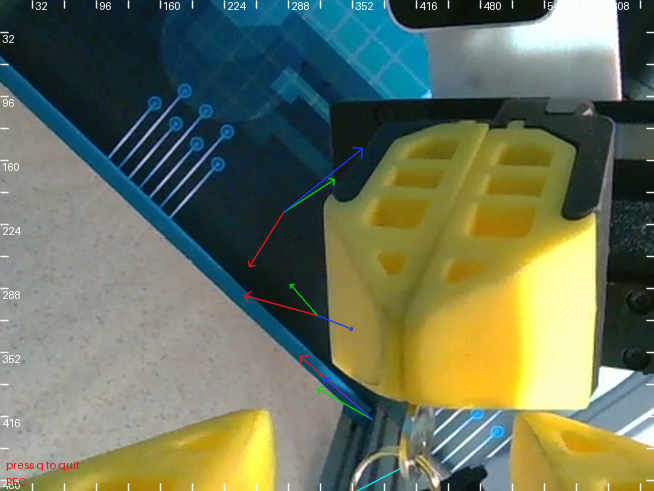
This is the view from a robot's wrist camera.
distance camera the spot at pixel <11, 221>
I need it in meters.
Roughly 0.556 meters.

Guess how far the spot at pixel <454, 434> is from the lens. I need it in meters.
0.782 meters or so.

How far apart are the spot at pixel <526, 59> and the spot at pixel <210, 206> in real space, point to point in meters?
Close to 0.668 meters.

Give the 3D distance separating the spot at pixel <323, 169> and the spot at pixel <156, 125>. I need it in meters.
roughly 0.222 meters

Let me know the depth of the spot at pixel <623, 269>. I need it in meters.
Estimated at 0.144 meters.

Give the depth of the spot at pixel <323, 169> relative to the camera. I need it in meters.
Close to 0.750 meters.

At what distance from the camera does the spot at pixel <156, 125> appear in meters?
Looks like 0.781 meters.

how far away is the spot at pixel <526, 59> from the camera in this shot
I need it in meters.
Roughly 0.150 meters.

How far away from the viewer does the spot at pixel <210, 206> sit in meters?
Its depth is about 0.788 meters.

